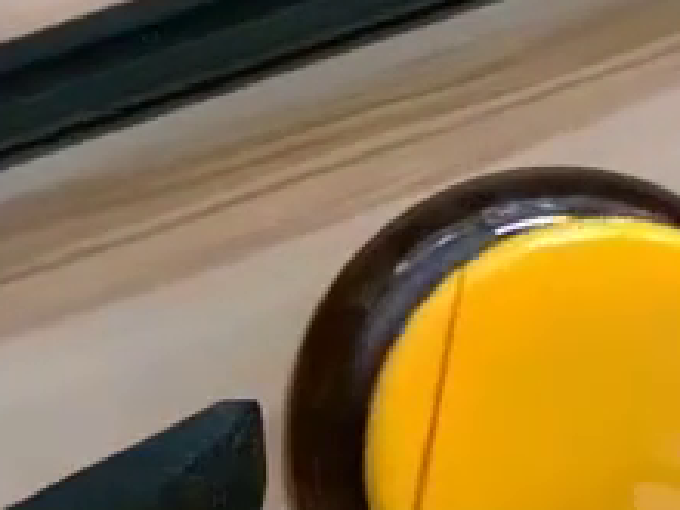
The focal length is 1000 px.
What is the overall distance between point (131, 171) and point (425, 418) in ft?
0.507

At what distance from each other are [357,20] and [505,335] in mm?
148

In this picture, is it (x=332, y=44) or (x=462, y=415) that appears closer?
(x=462, y=415)

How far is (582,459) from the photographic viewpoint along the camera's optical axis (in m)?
0.093

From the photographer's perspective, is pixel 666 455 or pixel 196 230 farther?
pixel 196 230

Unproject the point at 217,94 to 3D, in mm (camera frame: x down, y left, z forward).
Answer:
(-37, 27, 238)

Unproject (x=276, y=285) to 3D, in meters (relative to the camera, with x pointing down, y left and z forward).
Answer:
(0.007, 0.013, 0.230)

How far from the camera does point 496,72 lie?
0.764ft

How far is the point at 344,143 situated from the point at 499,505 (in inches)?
5.86

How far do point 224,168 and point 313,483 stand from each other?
0.422 feet

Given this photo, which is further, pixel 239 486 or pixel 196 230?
pixel 196 230

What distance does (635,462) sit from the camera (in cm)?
9.2

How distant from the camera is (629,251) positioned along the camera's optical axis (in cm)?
9.6

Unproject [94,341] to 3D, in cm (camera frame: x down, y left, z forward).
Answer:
(1.9, 5.2, 23.1)

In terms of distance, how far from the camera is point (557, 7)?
0.767 ft

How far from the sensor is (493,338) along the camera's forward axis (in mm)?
96

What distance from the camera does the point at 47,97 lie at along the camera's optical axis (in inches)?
9.15

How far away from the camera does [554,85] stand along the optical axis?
23.1 centimetres

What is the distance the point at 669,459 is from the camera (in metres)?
0.091

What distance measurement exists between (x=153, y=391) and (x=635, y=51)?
13.5cm
